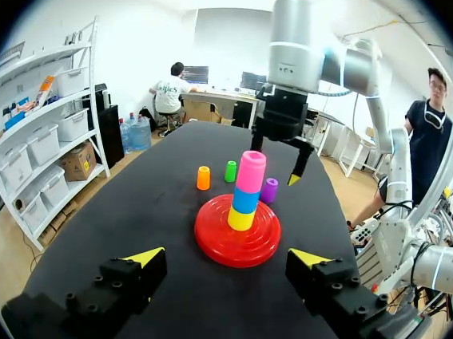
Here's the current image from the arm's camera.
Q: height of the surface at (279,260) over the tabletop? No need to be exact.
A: 0 millimeters.
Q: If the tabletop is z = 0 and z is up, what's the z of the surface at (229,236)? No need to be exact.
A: 24 millimeters.
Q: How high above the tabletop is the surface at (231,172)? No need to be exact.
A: 27 millimeters.
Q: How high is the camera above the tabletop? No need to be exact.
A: 268 millimeters.
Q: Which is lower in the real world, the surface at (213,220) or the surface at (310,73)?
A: The surface at (213,220).
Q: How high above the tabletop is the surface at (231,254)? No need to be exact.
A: 22 millimeters.
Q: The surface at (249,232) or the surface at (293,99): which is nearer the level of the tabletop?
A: The surface at (249,232).
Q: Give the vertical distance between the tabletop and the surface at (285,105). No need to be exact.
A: 239 millimeters.
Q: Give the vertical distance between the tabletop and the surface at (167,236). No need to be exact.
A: 0 millimeters.
